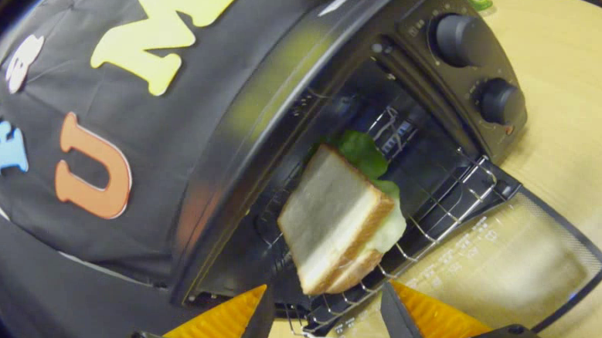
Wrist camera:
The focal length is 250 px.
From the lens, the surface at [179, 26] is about 45.2 centimeters away.
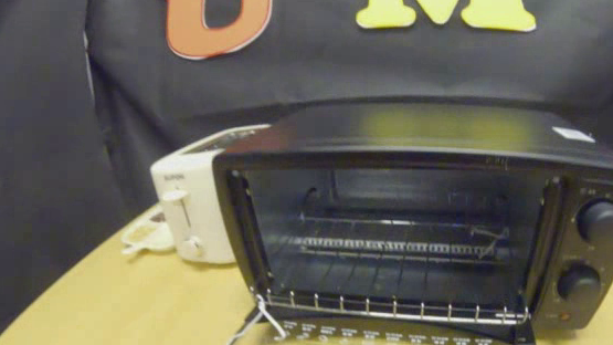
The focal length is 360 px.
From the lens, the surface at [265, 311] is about 32.2 centimeters away.
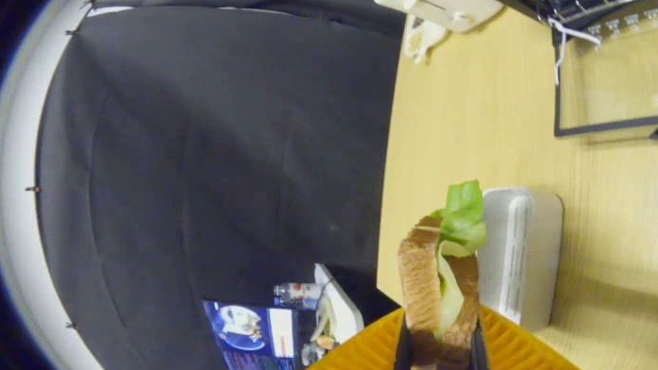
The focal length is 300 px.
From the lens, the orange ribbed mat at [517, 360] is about 7.0 centimeters away.
